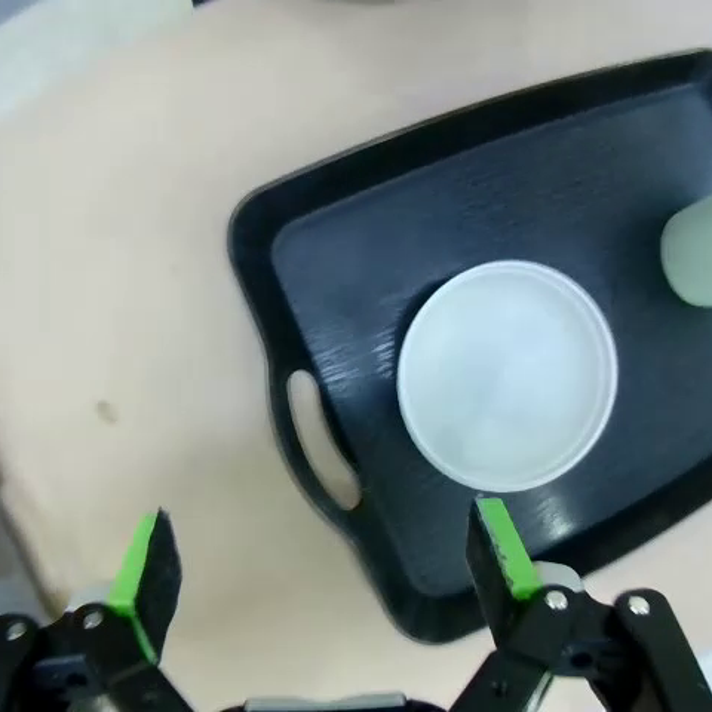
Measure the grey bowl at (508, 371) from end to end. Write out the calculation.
Actual size: about 11.7 cm
Opposite edges: (507, 260), (507, 491)
Apparent size = 491 - 260 = 231 px
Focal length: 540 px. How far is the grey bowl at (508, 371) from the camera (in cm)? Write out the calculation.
Depth = focal length * actual size / apparent size = 540 * 11.7 / 231 = 27.4 cm
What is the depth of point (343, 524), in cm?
29.0
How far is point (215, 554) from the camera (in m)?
0.32
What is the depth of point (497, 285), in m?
0.26
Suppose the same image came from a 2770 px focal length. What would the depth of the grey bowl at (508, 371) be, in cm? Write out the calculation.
Depth = focal length * actual size / apparent size = 2770 * 11.7 / 231 = 140.3 cm
